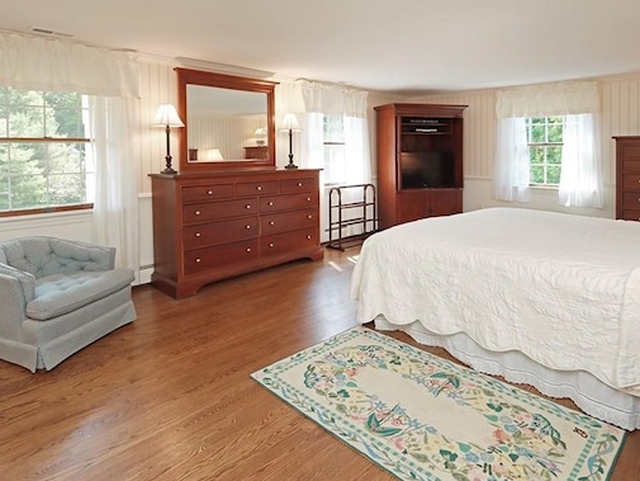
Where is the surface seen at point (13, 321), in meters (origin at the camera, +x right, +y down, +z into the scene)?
(-1.84, 0.49, 2.80)

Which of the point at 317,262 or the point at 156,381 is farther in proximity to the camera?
the point at 317,262

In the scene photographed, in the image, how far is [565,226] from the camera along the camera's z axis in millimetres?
3376

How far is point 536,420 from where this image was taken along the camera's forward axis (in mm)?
2132

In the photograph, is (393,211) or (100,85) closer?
(100,85)

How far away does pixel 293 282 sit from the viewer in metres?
4.60

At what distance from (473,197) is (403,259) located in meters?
4.46

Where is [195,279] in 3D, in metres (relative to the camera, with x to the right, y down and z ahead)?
(-1.15, 0.36, 4.30)

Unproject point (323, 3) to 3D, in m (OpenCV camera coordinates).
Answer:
(0.03, -1.51, 2.93)

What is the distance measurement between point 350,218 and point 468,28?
3551 millimetres

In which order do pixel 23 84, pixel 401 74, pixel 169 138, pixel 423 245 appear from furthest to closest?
1. pixel 401 74
2. pixel 169 138
3. pixel 23 84
4. pixel 423 245

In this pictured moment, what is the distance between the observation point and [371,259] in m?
3.20

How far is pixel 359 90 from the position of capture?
21.1ft

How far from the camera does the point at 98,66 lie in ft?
13.2

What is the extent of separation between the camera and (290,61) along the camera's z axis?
467 cm

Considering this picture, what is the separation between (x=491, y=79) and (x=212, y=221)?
12.7 feet

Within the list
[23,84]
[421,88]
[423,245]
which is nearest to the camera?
[423,245]

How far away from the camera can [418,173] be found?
22.5 feet

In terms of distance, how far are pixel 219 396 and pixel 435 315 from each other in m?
1.36

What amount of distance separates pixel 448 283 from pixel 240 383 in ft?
4.41

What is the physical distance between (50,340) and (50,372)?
19cm

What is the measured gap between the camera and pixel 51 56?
3.76 meters

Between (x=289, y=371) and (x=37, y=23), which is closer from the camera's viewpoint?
(x=289, y=371)
